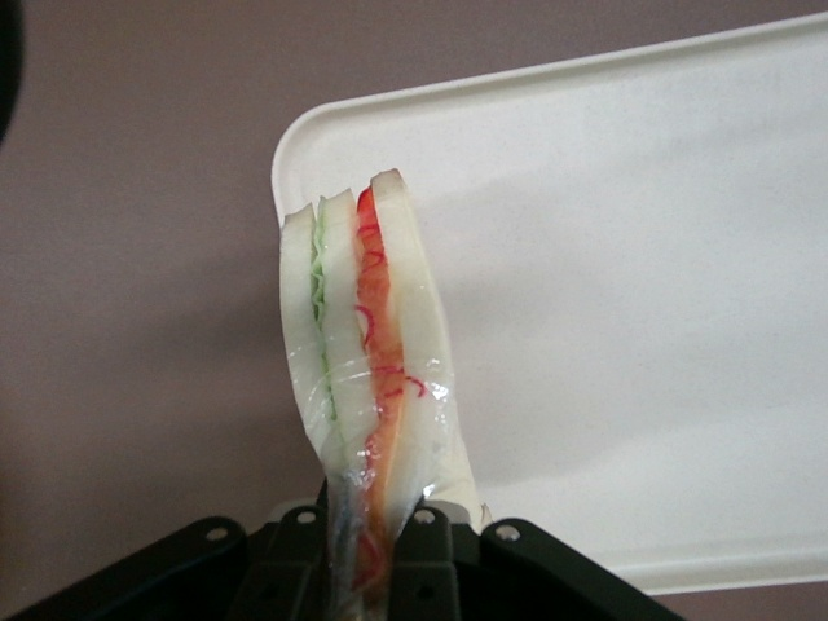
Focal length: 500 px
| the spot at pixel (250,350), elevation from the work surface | 0.0 cm. |
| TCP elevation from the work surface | 9.9 cm. |
